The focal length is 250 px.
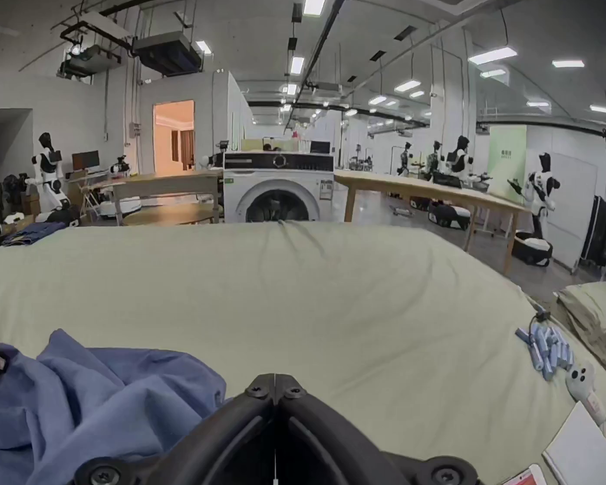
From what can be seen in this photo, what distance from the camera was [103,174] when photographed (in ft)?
12.10

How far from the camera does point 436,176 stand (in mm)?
1879

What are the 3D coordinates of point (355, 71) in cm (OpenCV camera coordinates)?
(204.4, -623.1, 759.7)

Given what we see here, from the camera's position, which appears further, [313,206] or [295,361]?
[313,206]

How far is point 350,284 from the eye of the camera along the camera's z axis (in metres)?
0.49

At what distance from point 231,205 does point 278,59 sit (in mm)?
8241

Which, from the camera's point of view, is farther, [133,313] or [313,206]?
[313,206]

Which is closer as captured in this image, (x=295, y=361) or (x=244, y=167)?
(x=295, y=361)

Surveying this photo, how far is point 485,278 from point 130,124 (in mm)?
6759

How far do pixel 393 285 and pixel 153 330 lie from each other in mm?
460

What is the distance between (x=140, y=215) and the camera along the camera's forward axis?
61.97 inches

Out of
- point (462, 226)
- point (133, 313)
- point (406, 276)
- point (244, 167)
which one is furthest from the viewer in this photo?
point (462, 226)

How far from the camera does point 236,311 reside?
14.80 inches

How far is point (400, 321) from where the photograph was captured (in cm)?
38.1

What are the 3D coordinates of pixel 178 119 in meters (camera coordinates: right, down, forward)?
(-3.247, -3.458, 5.647)

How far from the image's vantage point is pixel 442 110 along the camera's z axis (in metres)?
5.18

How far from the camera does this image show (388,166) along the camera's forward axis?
23.558 ft

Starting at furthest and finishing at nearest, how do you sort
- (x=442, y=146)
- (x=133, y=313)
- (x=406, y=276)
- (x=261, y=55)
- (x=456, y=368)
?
(x=261, y=55) > (x=442, y=146) > (x=406, y=276) > (x=133, y=313) > (x=456, y=368)

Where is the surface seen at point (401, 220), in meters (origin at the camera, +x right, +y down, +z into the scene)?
(1.635, -0.379, 3.908)

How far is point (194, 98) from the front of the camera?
5084 millimetres

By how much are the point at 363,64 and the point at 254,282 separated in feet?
32.80

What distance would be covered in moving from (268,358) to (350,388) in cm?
11.0

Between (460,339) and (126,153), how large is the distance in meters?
6.51
